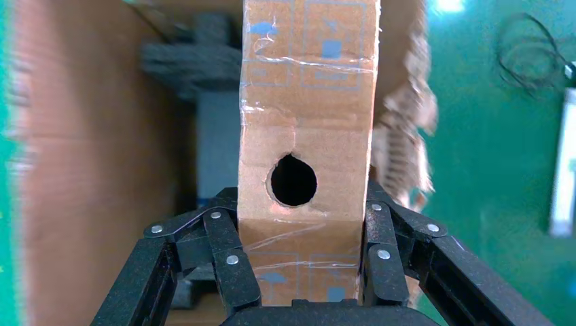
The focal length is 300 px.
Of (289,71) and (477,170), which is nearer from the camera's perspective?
(289,71)

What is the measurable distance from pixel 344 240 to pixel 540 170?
0.509 meters

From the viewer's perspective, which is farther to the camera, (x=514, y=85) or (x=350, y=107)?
(x=514, y=85)

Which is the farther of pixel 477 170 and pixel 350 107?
pixel 477 170

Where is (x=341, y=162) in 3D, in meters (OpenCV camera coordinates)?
(0.019, -0.001, 0.109)

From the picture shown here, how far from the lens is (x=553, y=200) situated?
468 millimetres

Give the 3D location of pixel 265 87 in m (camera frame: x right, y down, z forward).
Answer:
(-0.009, -0.029, 0.108)

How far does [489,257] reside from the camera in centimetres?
47.5

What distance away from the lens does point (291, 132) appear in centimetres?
10.9

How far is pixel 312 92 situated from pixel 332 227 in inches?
2.00

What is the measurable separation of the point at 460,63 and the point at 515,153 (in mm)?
165

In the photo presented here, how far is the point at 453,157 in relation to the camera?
1.476 ft

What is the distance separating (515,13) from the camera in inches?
16.82

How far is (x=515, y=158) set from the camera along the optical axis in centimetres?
45.5

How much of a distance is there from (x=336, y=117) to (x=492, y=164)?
1.496ft

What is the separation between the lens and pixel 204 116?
0.421 metres

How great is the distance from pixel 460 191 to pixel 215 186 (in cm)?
37.5

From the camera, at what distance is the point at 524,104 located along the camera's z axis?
0.445 m

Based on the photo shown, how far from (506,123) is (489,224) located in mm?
160

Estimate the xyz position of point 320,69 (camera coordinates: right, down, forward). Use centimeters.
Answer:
(1.1, -3.5, 10.7)

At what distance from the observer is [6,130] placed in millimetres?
400
